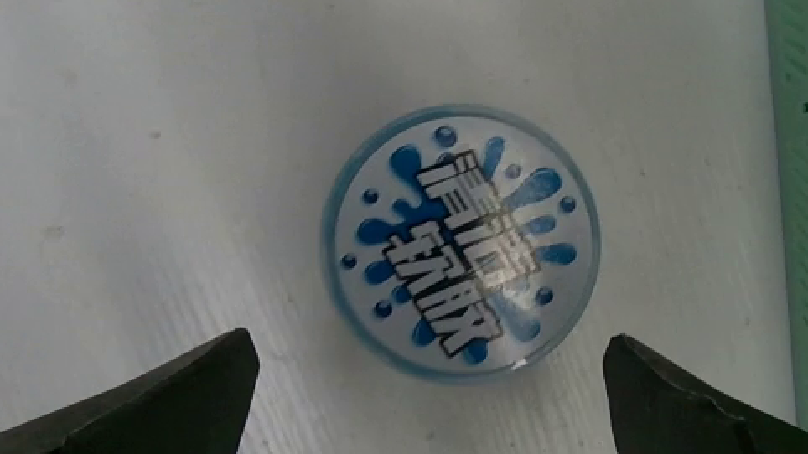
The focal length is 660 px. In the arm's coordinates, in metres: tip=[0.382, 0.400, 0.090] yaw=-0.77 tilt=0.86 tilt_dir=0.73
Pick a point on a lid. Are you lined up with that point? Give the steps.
Lid: at (461, 232)
Going straight down, the gripper lands at: (428, 349)
Gap right in the image ≈ 0.007 m
Gap up in the image ≈ 0.027 m
Image right, in the arm's axes = (cos(yaw), sin(yaw)) = (cos(-0.77), sin(-0.77)) = (0.718, -0.696)
Image up, in the arm's axes = (-sin(yaw), cos(yaw)) = (0.696, 0.718)
Move = gap right × image right + gap up × image up = 0.007 × (0.718, -0.696) + 0.027 × (0.696, 0.718) = (0.024, 0.015) m
Target = tip + move = (0.382, 0.400) + (0.024, 0.015) = (0.406, 0.415) m
Length of the move = √(0.024² + 0.015²) = 0.028 m
Lined up (within 0.02 m)? 0.028 ≥ 0.02, so no
